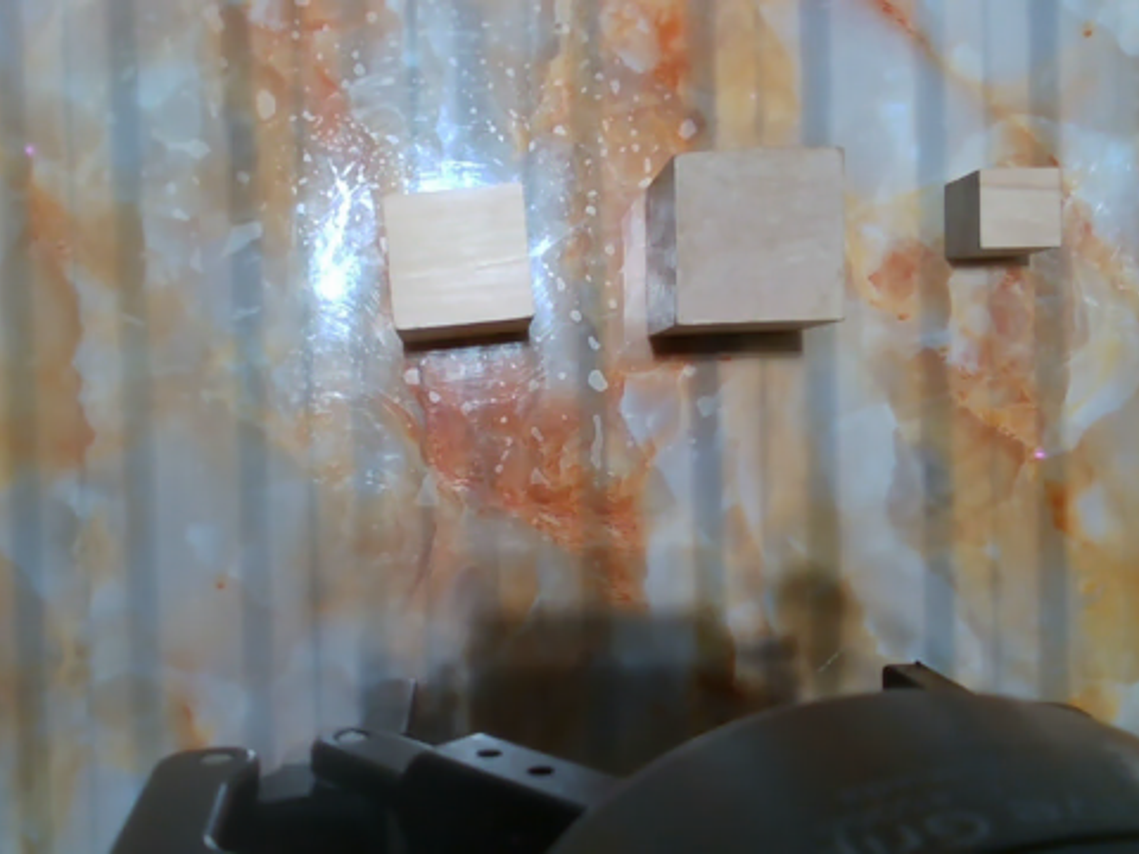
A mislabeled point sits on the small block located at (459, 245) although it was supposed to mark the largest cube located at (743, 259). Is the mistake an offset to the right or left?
Left.
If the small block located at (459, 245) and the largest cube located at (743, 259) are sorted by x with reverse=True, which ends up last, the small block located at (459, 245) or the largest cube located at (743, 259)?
The small block.
